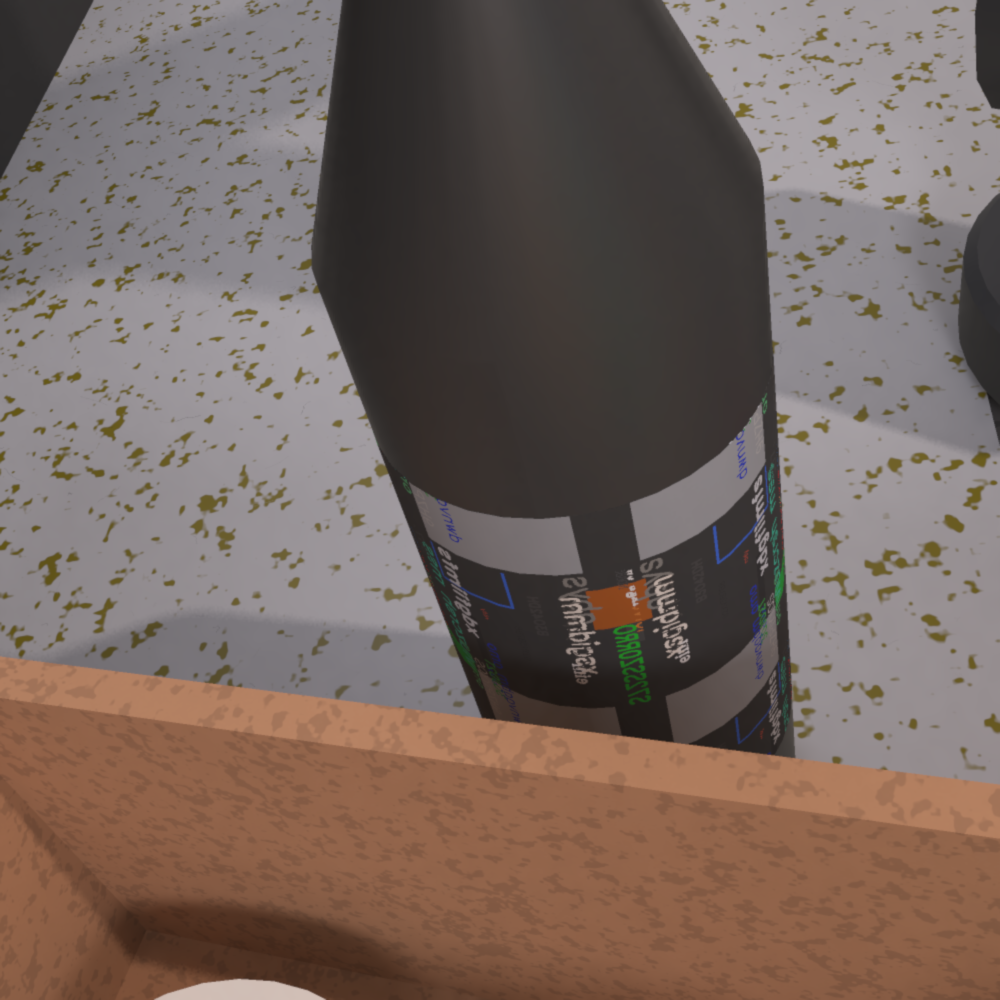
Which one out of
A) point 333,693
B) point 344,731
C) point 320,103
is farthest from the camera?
point 320,103

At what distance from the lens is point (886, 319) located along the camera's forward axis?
44.7cm

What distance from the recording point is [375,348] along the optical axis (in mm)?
198

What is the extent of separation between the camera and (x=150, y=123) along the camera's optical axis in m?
0.653

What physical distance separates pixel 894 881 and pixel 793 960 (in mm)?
44

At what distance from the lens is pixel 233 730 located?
233mm

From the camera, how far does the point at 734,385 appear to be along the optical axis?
0.208m

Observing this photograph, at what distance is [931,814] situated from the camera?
196mm

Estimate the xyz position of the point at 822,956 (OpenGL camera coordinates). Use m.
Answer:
(0.061, -0.086, -0.240)

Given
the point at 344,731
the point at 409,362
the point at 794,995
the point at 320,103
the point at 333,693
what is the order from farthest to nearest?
the point at 320,103 > the point at 333,693 > the point at 794,995 > the point at 344,731 > the point at 409,362

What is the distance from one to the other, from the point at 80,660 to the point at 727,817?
270mm

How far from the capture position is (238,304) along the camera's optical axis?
530 mm

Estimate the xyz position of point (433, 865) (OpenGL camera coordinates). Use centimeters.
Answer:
(-1.3, -7.4, -25.6)

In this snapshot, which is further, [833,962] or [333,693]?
[333,693]

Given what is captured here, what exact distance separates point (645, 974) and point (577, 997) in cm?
2.9

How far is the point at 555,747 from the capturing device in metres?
0.217

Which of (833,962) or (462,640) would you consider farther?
(462,640)

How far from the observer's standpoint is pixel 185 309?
53.6 centimetres

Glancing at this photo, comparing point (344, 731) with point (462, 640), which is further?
point (462, 640)

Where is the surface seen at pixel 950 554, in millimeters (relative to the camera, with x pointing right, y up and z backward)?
(133, -16, -374)

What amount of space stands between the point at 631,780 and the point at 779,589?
0.234 feet

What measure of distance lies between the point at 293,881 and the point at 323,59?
0.495 meters

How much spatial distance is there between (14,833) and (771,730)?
173mm
